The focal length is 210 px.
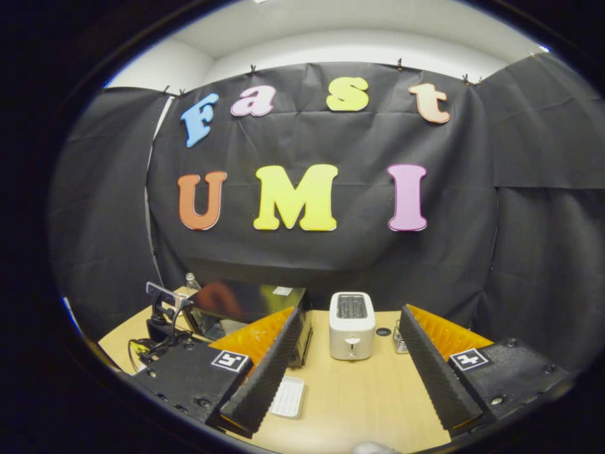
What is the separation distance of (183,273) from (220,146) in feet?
2.57

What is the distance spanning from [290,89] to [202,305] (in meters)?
1.06

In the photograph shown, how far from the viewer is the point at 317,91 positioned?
2.474 ft

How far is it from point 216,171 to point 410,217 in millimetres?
897

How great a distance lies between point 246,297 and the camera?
55.2 cm

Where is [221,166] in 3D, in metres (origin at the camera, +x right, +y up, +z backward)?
(-0.397, 0.323, -0.882)

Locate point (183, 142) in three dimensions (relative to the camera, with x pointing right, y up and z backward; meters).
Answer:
(-0.704, 0.530, -0.920)

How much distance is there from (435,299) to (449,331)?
86.6 cm

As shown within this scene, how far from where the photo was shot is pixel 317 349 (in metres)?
0.52

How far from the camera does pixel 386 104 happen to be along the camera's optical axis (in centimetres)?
69.1

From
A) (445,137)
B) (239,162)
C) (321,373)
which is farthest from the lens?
(239,162)

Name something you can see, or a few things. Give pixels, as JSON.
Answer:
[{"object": "bench", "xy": [358, 397]}]

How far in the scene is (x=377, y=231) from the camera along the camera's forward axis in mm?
750

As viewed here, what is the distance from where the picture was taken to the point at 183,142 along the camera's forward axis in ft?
3.02

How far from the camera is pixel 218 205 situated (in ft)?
2.95

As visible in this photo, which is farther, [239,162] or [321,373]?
[239,162]

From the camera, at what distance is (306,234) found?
82.1 cm

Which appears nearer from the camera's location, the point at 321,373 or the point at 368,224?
the point at 321,373
